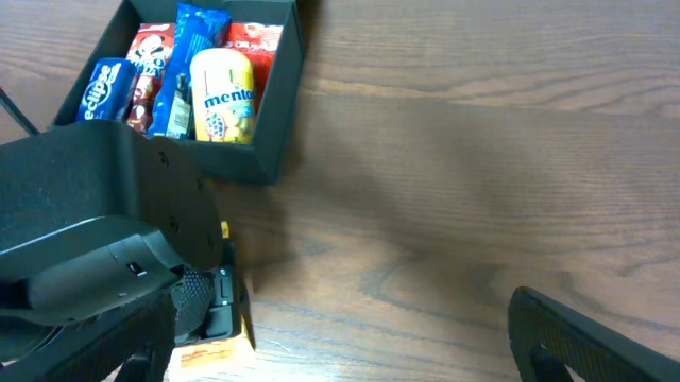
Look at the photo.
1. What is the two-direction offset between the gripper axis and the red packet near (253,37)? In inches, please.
Shift 3.8 in left and 2.6 in up.
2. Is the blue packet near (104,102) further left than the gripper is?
yes
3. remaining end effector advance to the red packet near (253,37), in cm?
Approx. 34.7 cm.
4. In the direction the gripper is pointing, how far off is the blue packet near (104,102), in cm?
Around 25.8 cm forward.
